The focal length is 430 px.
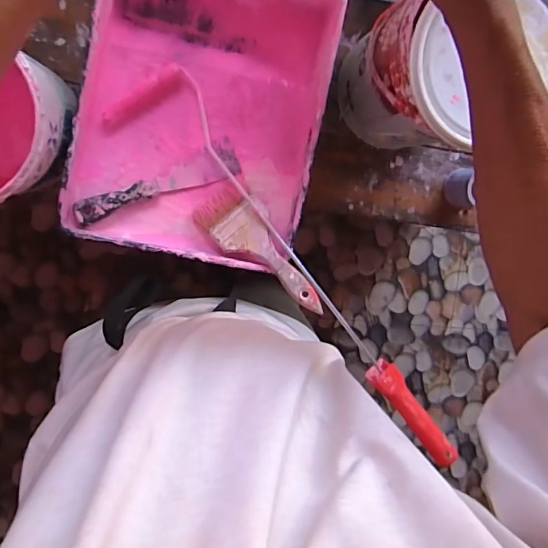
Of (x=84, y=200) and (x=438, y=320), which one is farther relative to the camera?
(x=438, y=320)

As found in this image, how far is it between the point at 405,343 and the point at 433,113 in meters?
1.251

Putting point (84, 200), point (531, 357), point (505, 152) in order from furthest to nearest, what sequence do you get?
1. point (84, 200)
2. point (531, 357)
3. point (505, 152)

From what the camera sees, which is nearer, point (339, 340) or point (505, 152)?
point (505, 152)

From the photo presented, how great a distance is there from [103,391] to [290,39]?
479 mm

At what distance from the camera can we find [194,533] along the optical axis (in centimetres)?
22.1

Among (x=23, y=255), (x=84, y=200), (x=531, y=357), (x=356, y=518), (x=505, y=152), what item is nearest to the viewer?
(x=356, y=518)

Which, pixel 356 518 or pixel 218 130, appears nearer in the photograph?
pixel 356 518

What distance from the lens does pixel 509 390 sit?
0.307 metres

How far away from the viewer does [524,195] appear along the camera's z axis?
0.272 m

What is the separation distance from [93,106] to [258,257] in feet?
0.880

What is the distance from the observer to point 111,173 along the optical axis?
1.599ft

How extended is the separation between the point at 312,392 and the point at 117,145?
0.357m

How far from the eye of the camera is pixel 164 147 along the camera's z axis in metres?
0.504

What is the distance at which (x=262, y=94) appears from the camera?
51.8cm

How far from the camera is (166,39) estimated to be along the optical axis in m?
0.496

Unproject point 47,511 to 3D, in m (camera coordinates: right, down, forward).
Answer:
(-0.117, 0.119, 0.225)

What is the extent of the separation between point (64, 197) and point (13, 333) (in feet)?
3.368

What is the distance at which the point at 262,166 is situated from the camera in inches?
21.05

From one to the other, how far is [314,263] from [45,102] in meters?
1.135

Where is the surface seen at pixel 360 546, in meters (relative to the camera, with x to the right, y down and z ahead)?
(0.039, 0.124, 0.221)

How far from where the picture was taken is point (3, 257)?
121.0cm

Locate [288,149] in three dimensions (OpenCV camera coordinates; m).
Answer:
(0.018, -0.164, 0.544)
